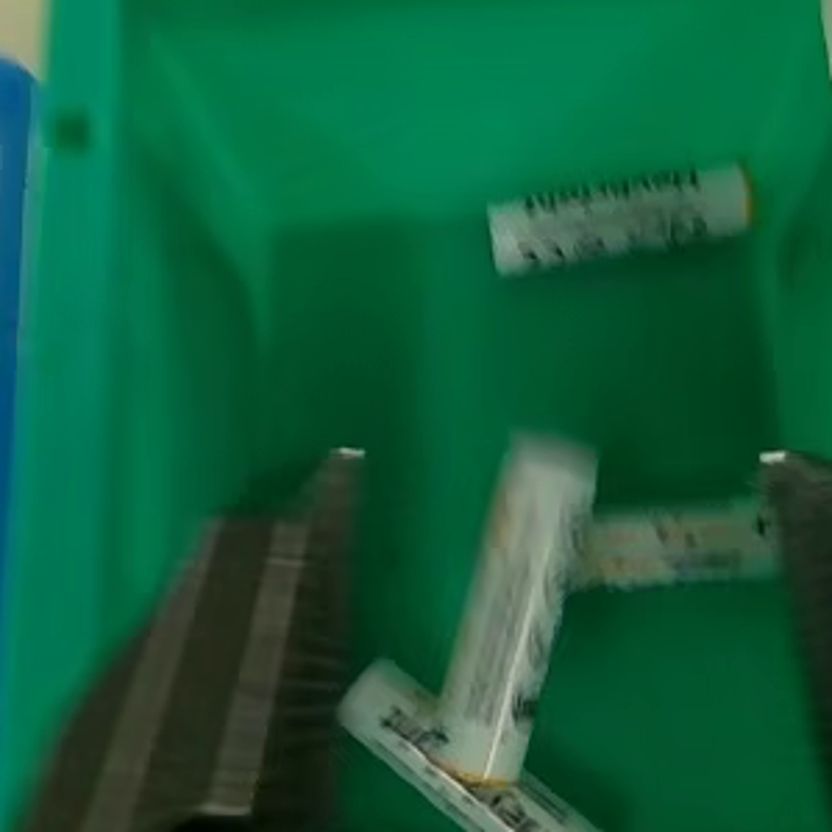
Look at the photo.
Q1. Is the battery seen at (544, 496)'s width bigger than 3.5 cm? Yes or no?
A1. no

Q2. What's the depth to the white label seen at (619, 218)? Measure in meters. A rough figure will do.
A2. 0.22 m

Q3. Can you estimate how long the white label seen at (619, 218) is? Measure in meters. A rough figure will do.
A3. 0.05 m

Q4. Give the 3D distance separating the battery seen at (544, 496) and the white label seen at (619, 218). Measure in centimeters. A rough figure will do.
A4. 6 cm

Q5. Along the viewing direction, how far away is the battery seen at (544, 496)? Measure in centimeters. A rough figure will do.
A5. 19 cm

